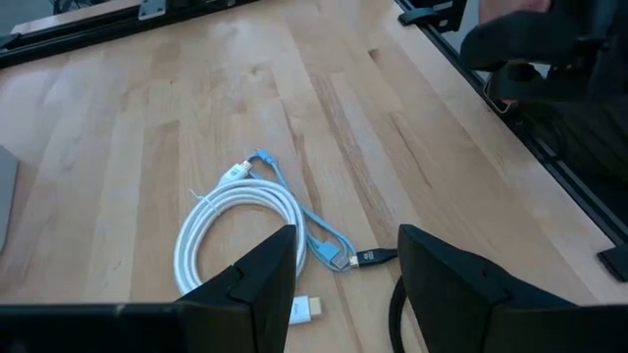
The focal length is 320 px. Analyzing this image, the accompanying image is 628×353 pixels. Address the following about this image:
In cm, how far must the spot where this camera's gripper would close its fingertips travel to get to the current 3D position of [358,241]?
19.2

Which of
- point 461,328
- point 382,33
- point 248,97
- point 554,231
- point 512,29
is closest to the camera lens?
point 461,328

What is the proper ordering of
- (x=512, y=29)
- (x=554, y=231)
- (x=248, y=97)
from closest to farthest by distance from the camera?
(x=512, y=29) → (x=554, y=231) → (x=248, y=97)

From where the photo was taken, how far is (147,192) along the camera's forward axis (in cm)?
36.4

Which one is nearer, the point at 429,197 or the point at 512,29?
the point at 512,29

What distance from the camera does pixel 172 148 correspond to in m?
0.402

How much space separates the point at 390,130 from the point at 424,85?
91 mm

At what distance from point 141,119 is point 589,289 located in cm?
52.9

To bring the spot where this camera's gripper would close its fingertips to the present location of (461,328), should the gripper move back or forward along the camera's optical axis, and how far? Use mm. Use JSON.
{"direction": "back", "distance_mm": 41}

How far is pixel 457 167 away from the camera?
329mm

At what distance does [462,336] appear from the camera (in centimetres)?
6.8

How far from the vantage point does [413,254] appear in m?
0.092

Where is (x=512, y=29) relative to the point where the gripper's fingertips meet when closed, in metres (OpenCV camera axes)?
(0.091, -0.097, 0.053)

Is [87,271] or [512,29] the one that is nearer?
[512,29]

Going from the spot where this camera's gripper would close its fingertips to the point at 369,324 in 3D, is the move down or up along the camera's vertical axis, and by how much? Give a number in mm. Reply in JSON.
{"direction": "down", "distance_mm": 97}

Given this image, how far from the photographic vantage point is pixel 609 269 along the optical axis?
25.2cm

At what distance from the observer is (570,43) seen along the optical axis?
0.164 meters

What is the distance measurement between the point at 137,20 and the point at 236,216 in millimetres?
496

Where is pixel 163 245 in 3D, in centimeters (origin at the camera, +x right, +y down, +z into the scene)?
(-15.6, 6.7, 32.1)

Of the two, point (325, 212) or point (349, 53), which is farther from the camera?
point (349, 53)

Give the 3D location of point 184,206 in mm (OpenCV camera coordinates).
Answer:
(-144, 29, 346)

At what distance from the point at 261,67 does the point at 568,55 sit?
0.395 metres

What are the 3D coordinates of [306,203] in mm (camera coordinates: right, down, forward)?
(-10, 24, 328)

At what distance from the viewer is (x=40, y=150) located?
434 millimetres

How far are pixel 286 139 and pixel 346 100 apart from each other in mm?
97

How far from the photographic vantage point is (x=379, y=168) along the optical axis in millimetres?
342

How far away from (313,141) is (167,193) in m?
0.177
